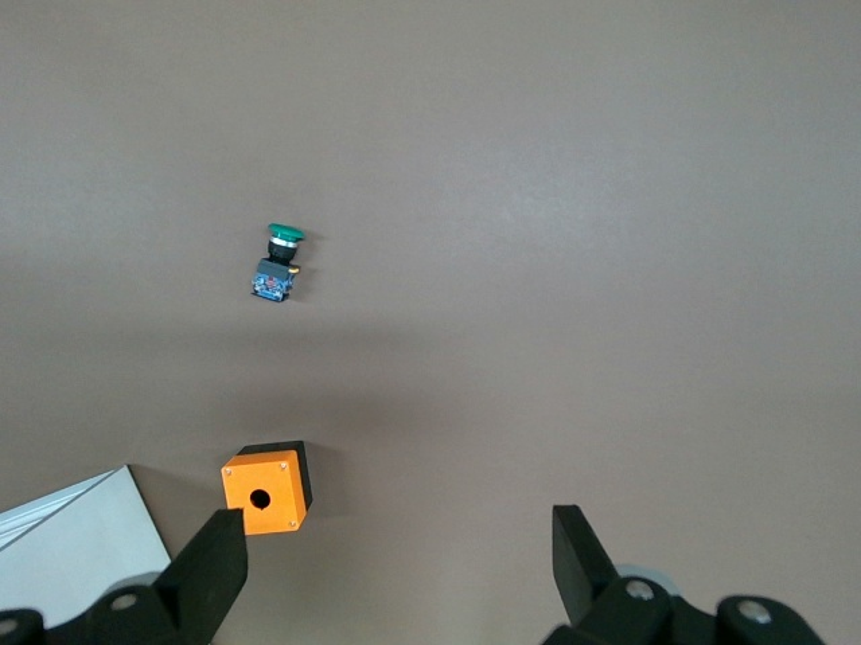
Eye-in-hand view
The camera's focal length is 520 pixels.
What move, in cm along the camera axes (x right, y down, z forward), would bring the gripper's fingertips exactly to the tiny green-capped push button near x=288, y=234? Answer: (-14.1, -15.4, 37.9)
